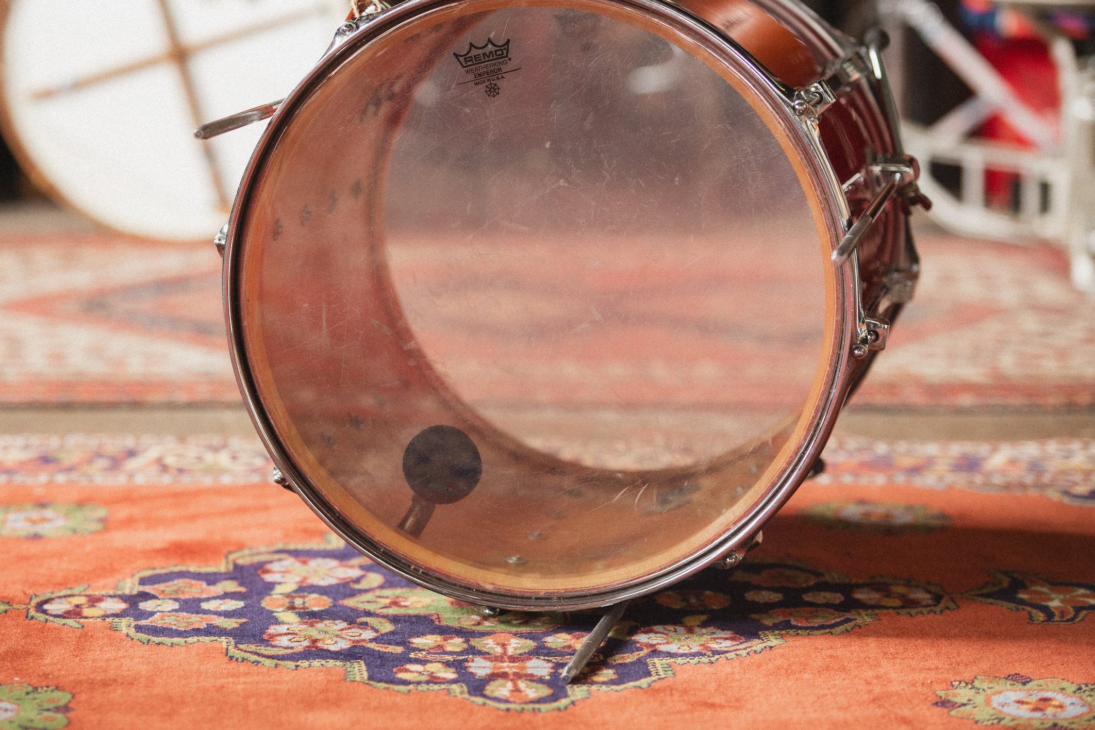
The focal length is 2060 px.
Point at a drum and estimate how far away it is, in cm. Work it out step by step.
Pixel: (569, 271)
Opposite edges: (286, 483), (874, 50)
Apparent span = √((874 − 286)² + (483 − 50)²) = 730 px
Real span ≈ 49.8 cm
Depth = focal length × real span ÷ apparent span = 2060 × 49.8 ÷ 730 = 140.5 cm
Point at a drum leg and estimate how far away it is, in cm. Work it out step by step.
Pixel: (594, 641)
Opposite edges: (563, 681), (626, 600)
Apparent span = √((626 − 563)² + (681 − 600)²) = 103 px
Real span ≈ 6.8 cm
Depth = focal length × real span ÷ apparent span = 2060 × 6.8 ÷ 103 = 136.0 cm
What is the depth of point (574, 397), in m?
1.566
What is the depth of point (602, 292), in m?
1.460
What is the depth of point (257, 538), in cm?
157.1
